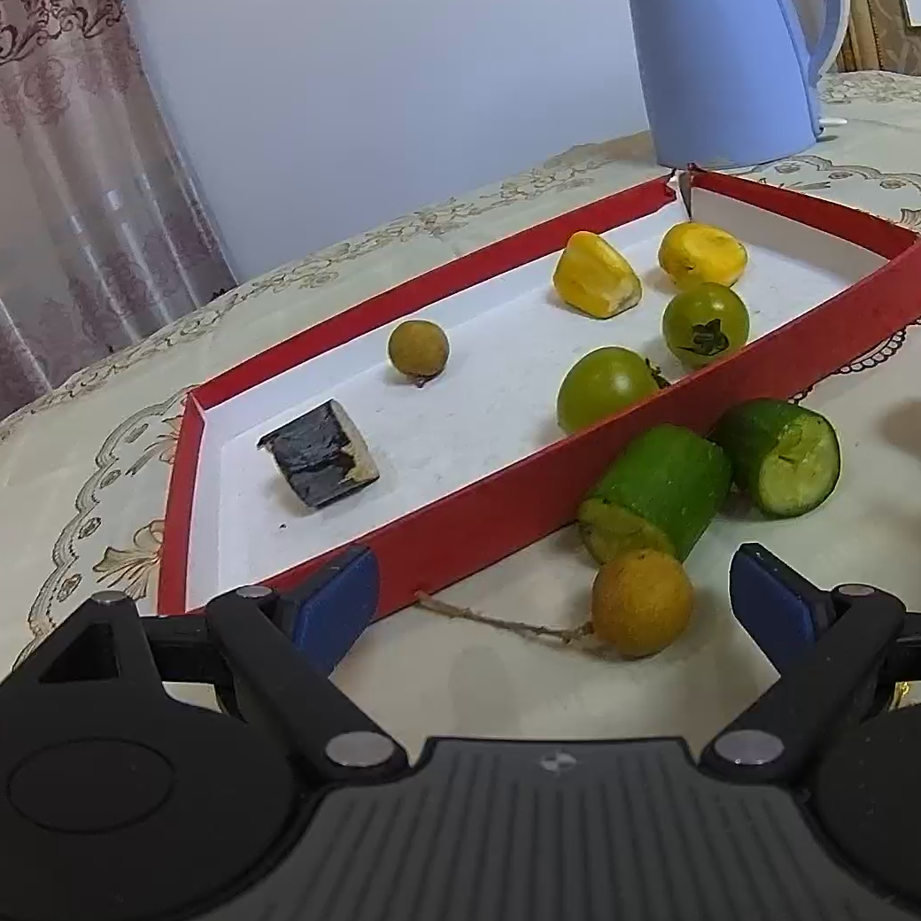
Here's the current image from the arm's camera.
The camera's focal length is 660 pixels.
If depth keying removed only the more distant of the small longan at (418, 352) and the blue kettle at (717, 37), would the blue kettle at (717, 37) disappear from the picture? Format: JSON Answer: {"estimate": "yes"}
Suppose a depth sensor read the blue kettle at (717, 37) as exactly as far away as the small longan at (418, 352), and the reading for the small longan at (418, 352) was accurate. Was the reading for the blue kettle at (717, 37) too high or too low? Format: JSON Answer: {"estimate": "too low"}
To line the blue kettle at (717, 37) up vertically with the small longan at (418, 352) in the picture, must the blue kettle at (717, 37) slide to the right? Format: JSON Answer: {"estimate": "no"}
From the camera's view, does putting your hand on the left side of the blue kettle at (717, 37) and pushing move the blue kettle at (717, 37) toward the small longan at (418, 352)? Format: JSON Answer: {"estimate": "no"}
